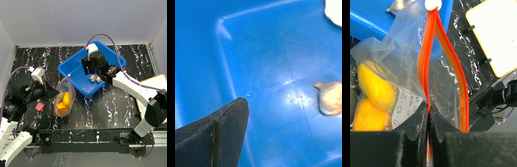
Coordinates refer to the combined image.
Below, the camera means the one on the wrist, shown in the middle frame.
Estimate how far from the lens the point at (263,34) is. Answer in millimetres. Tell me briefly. The range from the camera to the point at (263,34) is 371 millimetres.
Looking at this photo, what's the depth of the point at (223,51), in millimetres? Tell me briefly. The distance from the camera to the point at (223,51) is 376 millimetres.
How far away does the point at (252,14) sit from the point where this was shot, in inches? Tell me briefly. Along the camera's viewing axis, the point at (252,14) is 14.9 inches out.
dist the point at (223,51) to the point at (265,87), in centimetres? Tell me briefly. From the point at (223,51) to the point at (265,87) it is 7.9 centimetres.
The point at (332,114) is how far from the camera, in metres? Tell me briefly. The point at (332,114) has a depth from the camera of 0.318 metres.
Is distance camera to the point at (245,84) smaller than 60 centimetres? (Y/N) Y
